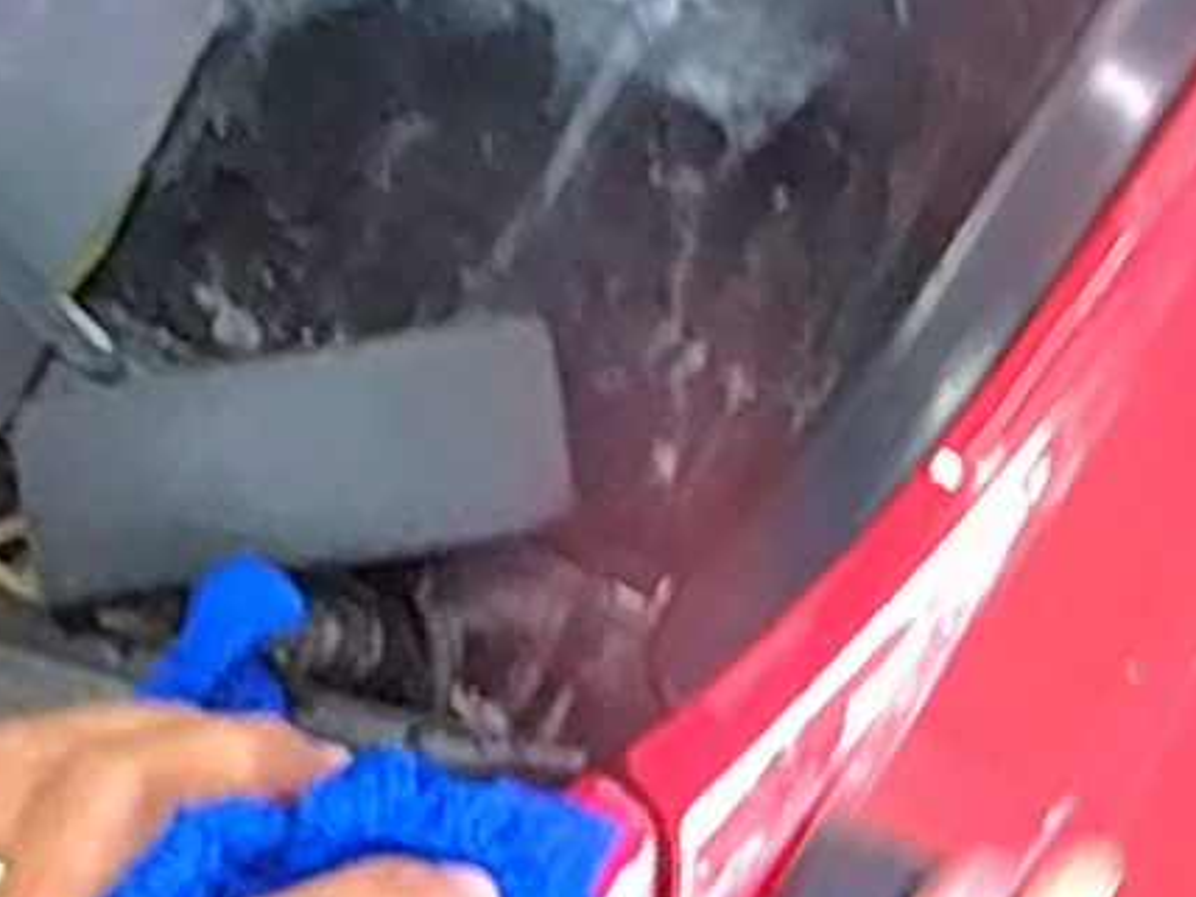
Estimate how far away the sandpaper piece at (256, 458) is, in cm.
43.0
